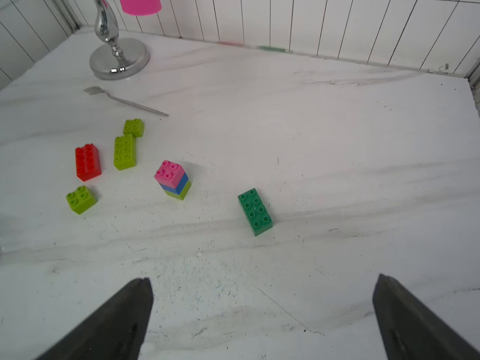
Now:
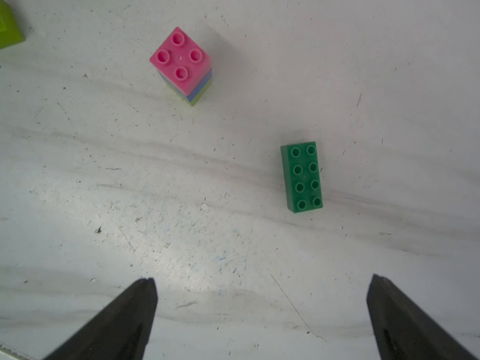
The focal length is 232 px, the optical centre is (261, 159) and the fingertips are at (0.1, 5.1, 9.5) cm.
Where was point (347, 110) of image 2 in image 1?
[272, 167]
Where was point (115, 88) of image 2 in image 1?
[140, 206]
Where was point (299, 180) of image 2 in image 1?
[250, 210]
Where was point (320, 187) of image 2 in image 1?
[266, 210]
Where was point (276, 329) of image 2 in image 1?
[275, 334]
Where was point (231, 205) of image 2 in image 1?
[216, 247]
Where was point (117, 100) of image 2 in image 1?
[142, 212]
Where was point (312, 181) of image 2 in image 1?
[258, 208]
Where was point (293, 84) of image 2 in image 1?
[236, 168]
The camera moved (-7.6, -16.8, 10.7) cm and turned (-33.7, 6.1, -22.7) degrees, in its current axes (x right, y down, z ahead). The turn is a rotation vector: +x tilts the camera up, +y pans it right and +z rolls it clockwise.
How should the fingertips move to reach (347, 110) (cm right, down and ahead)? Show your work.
Match in image 1: (272, 167)
Lens distortion: small
Corrected for the turn = (272, 167) rotated by (33.7, -6.1, 22.7) degrees = (273, 19)
Shift in y = 19 - 110 = -91 px
Pixels from centre = 19 - 159 = -140 px
Depth = (focal length · move down - pixels from centre · move ahead) / shift = (232 · (-16.8) - (-140) · 10.7) / (-91) = (-3897.6 - (-1498)) / (-91) = -2399.6 / (-91) = 26.4 cm
Right of the camera ≈ 9.8 cm
Down from the camera ≈ -5.2 cm
Offset = (right, down, depth) - fingertips = (9.8, -5.2, 26.4) - (0.1, 5.1, 9.5) = (9.7, -10.3, 16.9) cm
Is that point where the fingertips would close? no
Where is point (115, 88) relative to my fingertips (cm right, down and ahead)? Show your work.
Match in image 1: (140, 206)
Lens distortion: small, but non-square pixels can throw off triangulation
Depth ≈ 21.4 cm
Right of the camera ≈ -13.5 cm
Down from the camera ≈ -6.1 cm
Offset = (right, down, depth) - fingertips = (-13.5, -6.1, 21.4) - (0.1, 5.1, 9.5) = (-13.6, -11.2, 11.9) cm
Is that point where the fingertips would close? no
